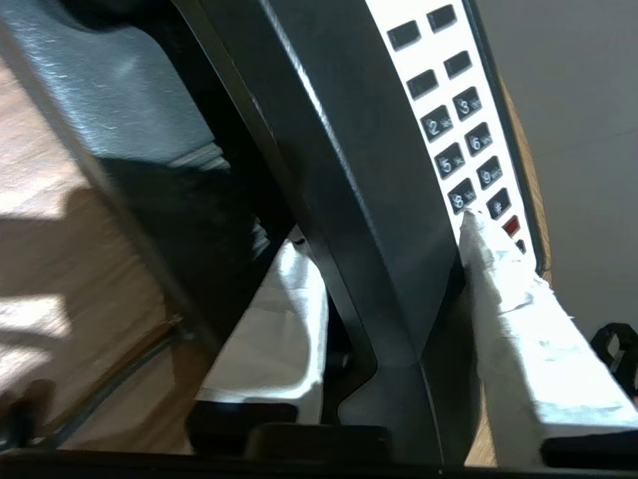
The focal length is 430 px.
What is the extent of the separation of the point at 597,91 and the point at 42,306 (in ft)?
2.442

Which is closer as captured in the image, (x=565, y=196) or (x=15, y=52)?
(x=15, y=52)

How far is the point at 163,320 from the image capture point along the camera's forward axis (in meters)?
0.149

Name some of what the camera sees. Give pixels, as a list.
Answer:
- handset (353,166)

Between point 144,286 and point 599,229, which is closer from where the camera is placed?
point 144,286

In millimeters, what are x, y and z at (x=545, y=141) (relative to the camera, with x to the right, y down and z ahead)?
(406, -176, 742)

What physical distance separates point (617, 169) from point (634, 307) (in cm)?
31.0

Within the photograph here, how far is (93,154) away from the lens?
0.132 m

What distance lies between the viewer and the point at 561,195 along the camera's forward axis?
0.783 metres

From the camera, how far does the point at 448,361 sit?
0.124 meters

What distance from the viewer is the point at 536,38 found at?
64.8 cm

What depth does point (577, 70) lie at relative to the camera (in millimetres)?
627

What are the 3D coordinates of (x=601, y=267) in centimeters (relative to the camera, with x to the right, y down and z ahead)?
(56.0, 5.5, 80.9)

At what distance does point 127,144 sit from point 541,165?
806mm

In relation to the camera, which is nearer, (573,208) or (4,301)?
(4,301)

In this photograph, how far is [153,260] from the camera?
0.141 meters

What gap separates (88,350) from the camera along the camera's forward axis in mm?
137

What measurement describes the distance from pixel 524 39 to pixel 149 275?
72.2 centimetres
